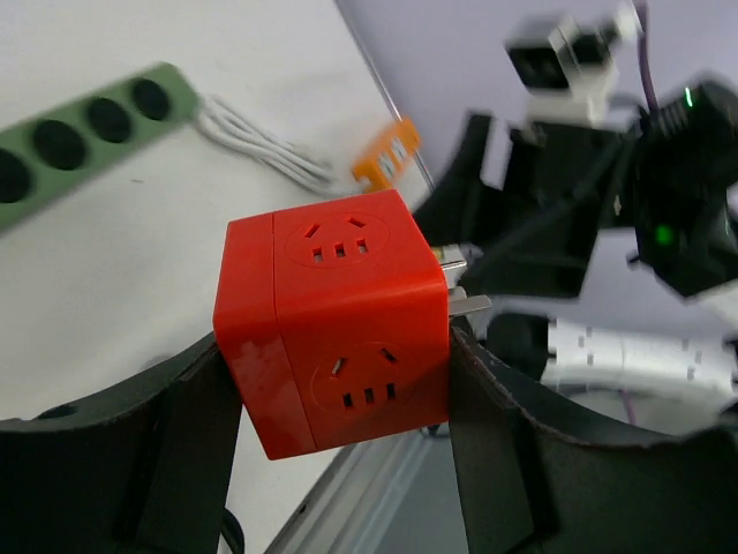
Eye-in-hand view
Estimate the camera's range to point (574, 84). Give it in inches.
approximately 11.0 inches
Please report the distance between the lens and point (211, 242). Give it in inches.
approximately 16.2 inches
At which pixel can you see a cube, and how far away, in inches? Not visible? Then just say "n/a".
(334, 317), 4.3 inches
